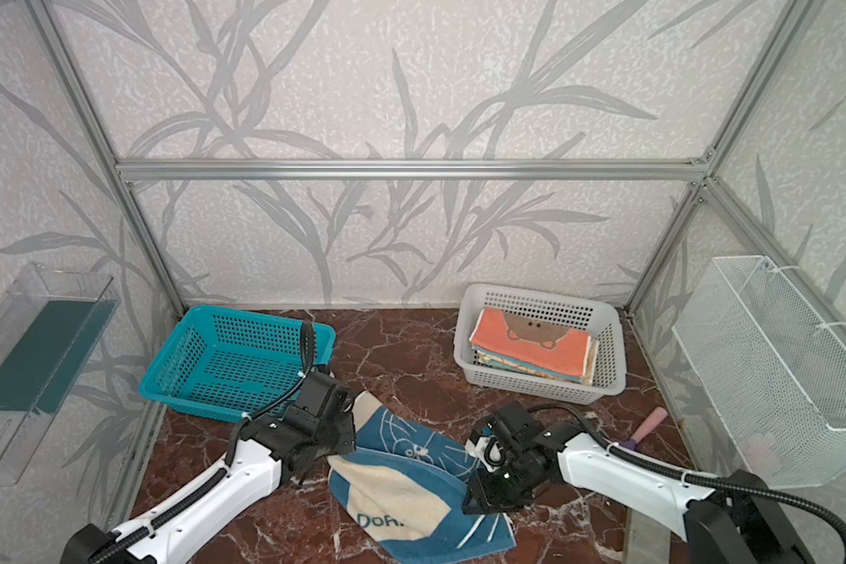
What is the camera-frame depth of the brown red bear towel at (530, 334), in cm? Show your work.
Actual size ≈ 27.9 cm
Edge pixels: (470, 315), (590, 354)
Size in the image = sqrt((590 - 470)^2 + (354 - 315)^2) = 126 px
Focal length ≈ 480 px
Depth = focal length * actual size / size in the image = 480 * 27.9 / 126 = 106.3 cm
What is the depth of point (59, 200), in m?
0.84
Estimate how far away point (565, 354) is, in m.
1.07
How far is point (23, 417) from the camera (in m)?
0.59
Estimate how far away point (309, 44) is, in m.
0.82
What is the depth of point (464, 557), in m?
0.84
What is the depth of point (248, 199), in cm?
104.7
